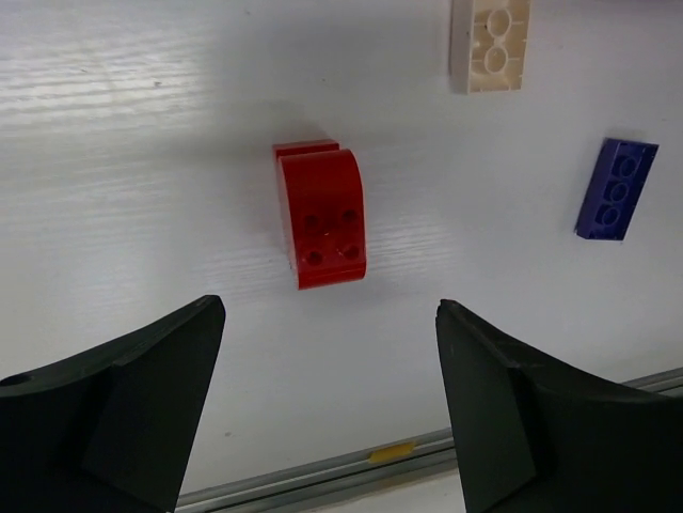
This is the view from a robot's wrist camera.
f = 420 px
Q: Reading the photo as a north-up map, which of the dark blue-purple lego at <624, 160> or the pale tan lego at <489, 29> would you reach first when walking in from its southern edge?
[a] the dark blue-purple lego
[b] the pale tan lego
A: a
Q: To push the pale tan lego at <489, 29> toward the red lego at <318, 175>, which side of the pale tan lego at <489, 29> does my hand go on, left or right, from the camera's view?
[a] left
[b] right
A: b
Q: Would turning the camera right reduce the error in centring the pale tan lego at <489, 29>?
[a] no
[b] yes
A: b
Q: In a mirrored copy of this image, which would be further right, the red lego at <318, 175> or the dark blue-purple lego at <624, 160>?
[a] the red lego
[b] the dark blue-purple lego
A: a
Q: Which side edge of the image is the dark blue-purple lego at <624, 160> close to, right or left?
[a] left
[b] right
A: b
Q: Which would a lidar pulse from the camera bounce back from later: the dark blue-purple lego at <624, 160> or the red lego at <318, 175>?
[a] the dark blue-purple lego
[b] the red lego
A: a
